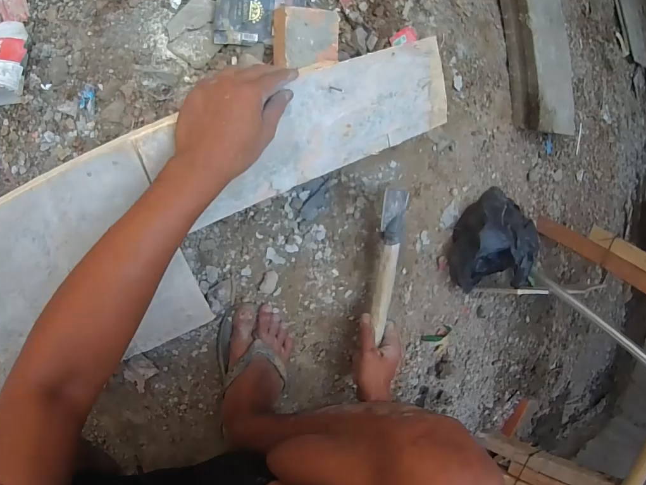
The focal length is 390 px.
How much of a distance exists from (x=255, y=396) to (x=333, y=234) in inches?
10.30

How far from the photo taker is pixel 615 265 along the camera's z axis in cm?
67.5

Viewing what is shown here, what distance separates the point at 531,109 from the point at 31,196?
34.22 inches

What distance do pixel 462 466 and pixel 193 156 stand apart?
329mm

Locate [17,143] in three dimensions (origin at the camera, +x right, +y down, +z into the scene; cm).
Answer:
(-37.5, -11.9, 36.2)

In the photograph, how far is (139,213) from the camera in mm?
306

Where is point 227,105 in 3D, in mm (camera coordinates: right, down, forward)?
(-85, -124, 331)

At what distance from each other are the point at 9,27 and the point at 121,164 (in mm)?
247

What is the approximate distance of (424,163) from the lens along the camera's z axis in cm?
62.5

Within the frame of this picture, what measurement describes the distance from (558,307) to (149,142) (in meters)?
1.124

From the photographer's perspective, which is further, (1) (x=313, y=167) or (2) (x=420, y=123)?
(2) (x=420, y=123)

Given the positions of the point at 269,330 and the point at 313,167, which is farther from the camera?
the point at 269,330

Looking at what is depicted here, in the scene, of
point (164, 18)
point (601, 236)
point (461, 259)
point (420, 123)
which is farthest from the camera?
point (601, 236)

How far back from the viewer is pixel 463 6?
2.048ft

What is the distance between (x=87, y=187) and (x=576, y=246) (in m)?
0.914

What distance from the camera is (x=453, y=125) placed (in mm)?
646

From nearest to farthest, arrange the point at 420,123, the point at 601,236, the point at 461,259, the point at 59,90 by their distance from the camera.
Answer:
the point at 59,90, the point at 420,123, the point at 461,259, the point at 601,236

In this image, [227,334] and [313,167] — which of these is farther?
[227,334]

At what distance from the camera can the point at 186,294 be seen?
43.9cm

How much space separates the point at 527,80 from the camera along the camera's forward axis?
27.12 inches

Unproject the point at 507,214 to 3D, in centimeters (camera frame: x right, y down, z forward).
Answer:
(33.6, -4.4, 64.7)

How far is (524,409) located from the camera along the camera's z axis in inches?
37.84

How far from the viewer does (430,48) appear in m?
0.461
